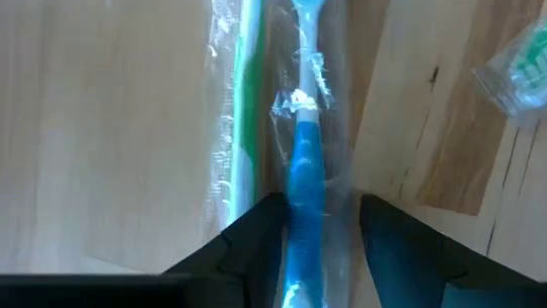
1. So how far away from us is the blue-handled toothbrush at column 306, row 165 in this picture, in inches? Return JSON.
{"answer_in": 3.9}
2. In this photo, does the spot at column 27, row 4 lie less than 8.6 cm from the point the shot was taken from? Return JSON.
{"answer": false}
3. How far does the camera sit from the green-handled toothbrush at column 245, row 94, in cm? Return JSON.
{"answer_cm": 10.0}
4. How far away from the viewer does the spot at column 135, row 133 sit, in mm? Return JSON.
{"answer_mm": 114}
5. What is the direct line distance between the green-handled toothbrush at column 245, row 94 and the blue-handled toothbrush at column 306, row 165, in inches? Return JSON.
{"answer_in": 1.1}
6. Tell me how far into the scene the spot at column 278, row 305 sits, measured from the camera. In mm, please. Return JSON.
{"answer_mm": 104}
